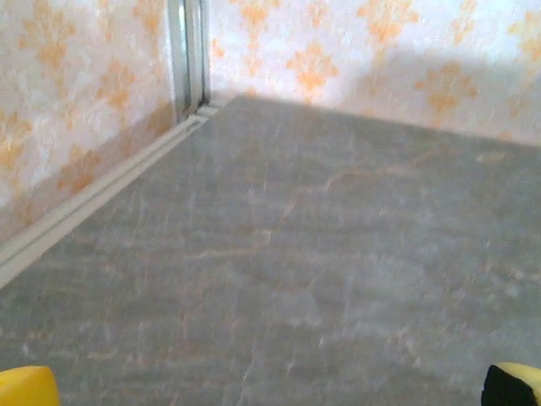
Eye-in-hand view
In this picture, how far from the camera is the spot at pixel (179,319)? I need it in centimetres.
Around 23.1 cm.
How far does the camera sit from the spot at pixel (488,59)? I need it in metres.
Around 0.432 m.
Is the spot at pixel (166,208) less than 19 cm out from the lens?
No.
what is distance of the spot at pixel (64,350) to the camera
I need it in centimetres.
Around 21.0 cm.
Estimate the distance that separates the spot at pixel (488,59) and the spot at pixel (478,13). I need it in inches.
Around 1.7 in.
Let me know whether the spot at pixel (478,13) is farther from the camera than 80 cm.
No.
